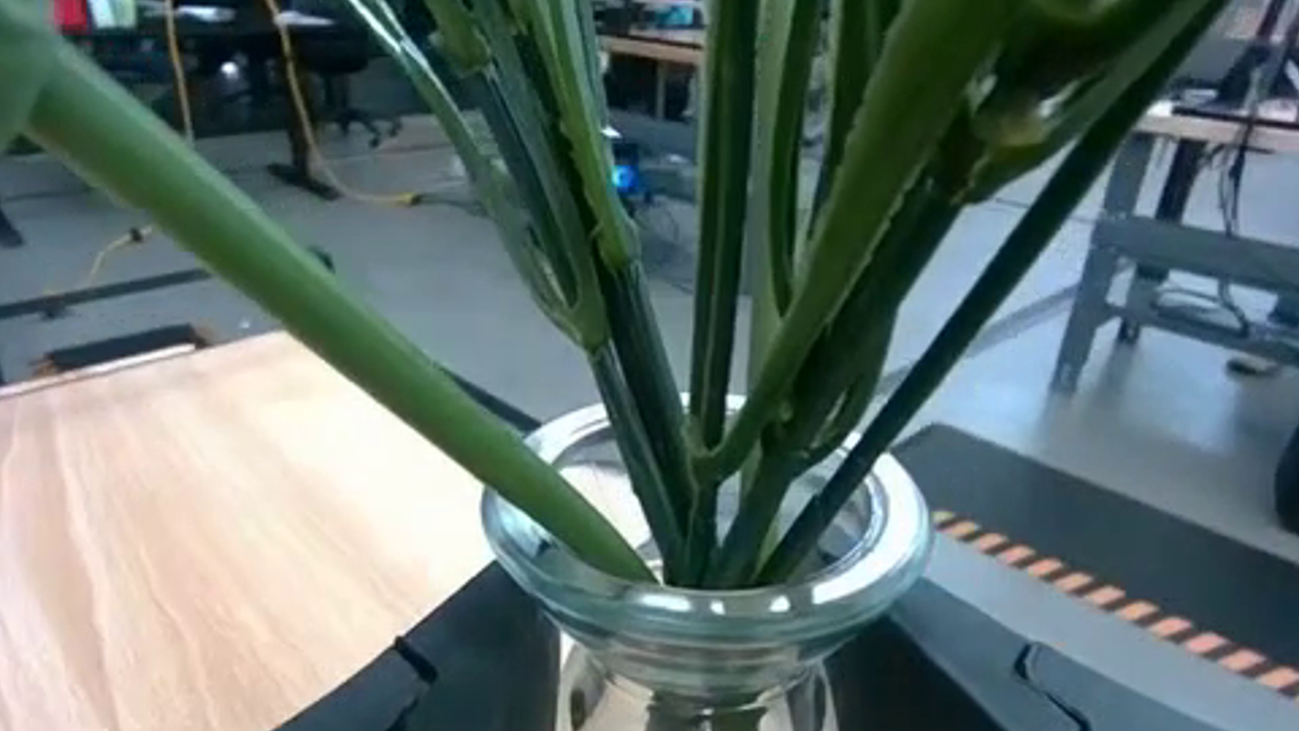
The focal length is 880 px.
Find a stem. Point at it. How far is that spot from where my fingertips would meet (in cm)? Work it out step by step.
Where the fingertips would meet: at (710, 577), depth ≈ 10.9 cm
Stem: at (96, 128), depth ≈ 4.6 cm
Ahead = object depth − fingertip depth = 4.6 − 10.9 = -6.3 cm
Right of the fingertips ≈ -3.8 cm
Down from the fingertips ≈ -3.4 cm
Distance = √(ahead² + right² + down²) = √((-6.3)² + (-3.8)² + (-3.4)²) = 8.1 cm
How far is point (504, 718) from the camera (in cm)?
7.1
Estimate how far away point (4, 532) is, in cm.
24.4
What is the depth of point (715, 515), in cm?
8.3
